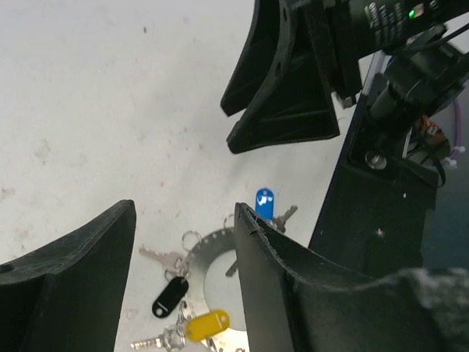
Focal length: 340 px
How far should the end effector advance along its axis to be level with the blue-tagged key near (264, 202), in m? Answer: 0.16 m
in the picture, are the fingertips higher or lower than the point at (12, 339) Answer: higher
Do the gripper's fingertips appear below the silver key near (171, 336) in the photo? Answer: no
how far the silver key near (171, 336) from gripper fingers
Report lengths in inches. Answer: 10 in
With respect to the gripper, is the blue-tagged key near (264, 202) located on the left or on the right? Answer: right
